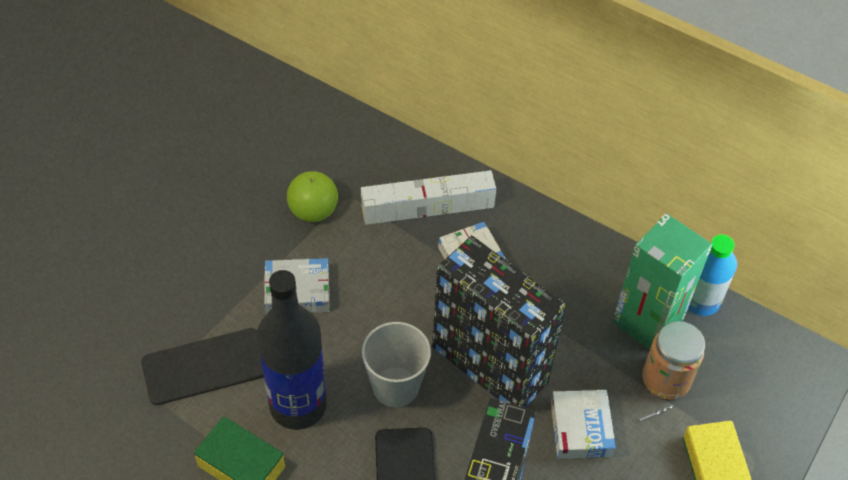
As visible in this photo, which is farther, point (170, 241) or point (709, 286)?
point (170, 241)

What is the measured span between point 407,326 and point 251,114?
0.509m

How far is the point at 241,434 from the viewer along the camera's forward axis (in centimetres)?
156.1

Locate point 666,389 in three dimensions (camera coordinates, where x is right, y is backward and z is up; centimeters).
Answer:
(32.0, -162.3, -19.7)

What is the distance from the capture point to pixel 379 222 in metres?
1.802

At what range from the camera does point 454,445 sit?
1604 mm

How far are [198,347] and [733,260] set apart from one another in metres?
0.730

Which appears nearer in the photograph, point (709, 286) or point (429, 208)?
point (709, 286)

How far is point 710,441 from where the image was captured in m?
1.581

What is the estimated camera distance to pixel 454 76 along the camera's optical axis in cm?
207.2

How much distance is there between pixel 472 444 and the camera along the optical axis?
1605mm

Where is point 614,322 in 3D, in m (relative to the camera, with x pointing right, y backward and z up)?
(0.265, -1.712, -0.115)

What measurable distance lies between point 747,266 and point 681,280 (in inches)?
19.54

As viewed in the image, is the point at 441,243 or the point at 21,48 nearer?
the point at 441,243

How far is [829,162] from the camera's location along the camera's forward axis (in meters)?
1.734

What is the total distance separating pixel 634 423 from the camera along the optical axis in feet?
5.344

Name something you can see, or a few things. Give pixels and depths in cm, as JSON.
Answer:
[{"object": "jar", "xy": [673, 360], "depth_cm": 156.8}, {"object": "box", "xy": [428, 197], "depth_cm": 177.4}]

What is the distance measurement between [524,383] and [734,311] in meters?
0.364
